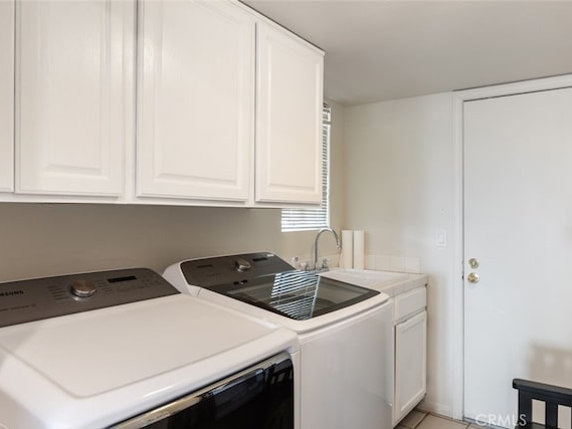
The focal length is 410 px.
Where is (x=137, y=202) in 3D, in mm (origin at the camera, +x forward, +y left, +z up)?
(1265, 460, 37)

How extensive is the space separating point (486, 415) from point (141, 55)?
2.77 meters

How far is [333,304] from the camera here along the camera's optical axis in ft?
5.23

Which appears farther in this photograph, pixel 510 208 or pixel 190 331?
pixel 510 208

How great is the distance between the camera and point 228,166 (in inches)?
60.6

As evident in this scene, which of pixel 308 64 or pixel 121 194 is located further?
pixel 308 64

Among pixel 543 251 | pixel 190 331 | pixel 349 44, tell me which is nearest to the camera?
pixel 190 331

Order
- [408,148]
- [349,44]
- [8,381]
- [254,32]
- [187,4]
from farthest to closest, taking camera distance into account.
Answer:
[408,148] > [349,44] > [254,32] > [187,4] > [8,381]

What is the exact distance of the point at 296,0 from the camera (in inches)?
60.8

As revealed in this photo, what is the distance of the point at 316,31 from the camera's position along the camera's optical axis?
1800 millimetres

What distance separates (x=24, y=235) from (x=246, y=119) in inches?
34.0

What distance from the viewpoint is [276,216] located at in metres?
2.43

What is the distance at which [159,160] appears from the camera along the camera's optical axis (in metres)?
1.30

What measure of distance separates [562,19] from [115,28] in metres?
1.72

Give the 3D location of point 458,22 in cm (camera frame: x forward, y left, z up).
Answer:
(169, -73, 81)

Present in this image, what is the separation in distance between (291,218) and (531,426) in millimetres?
1607

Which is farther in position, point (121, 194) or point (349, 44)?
point (349, 44)

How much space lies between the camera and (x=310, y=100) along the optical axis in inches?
75.9

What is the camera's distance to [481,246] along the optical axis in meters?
2.59

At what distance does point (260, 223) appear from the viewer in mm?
2303

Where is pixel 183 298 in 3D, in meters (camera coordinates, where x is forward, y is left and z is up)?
(1.46, 0.37, -0.30)

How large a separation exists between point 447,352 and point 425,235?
2.60ft

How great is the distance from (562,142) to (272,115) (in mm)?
1783
